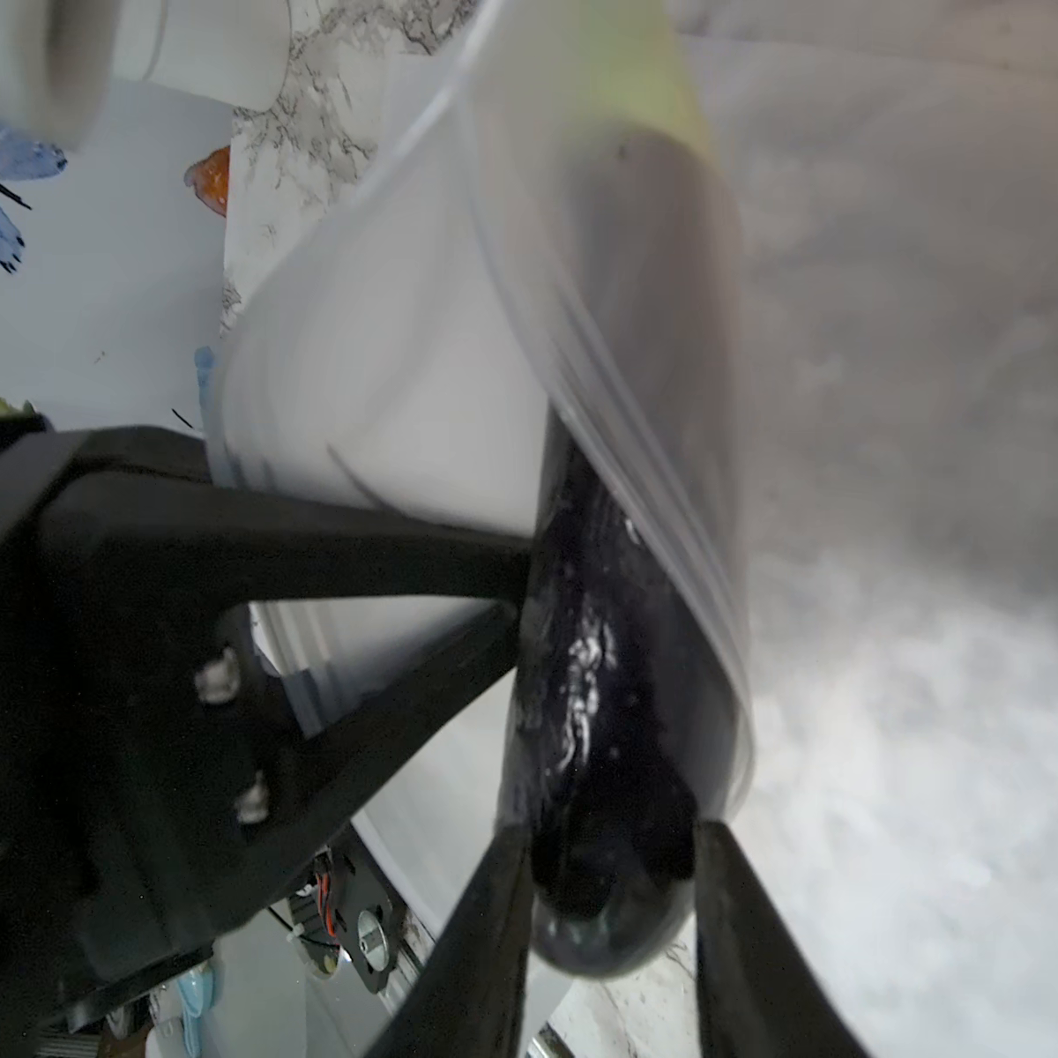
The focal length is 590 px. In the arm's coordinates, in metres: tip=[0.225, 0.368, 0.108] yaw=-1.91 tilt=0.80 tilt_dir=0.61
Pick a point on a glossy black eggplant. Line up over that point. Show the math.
Glossy black eggplant: pixel (622, 718)
Spot straight below the gripper: (598, 863)
Error right in the picture ≈ 0.005 m
Error up in the picture ≈ 0.024 m
Picture right, in the arm's axes = (cos(yaw), sin(yaw)) = (cos(-1.91), sin(-1.91)) = (-0.333, -0.943)
Picture up, in the arm's axes = (-sin(yaw), cos(yaw)) = (0.943, -0.333)
Move = error right × picture right + error up × picture up = 0.005 × (-0.333, -0.943) + 0.024 × (0.943, -0.333) = (0.021, -0.013) m
Goal = tip + move = (0.225, 0.368) + (0.021, -0.013) = (0.246, 0.355) m
Distance to move = √(0.021² + (-0.013)²) = 0.025 m
Lined up before moving (within 0.02 m)? 0.025 ≥ 0.02, so no
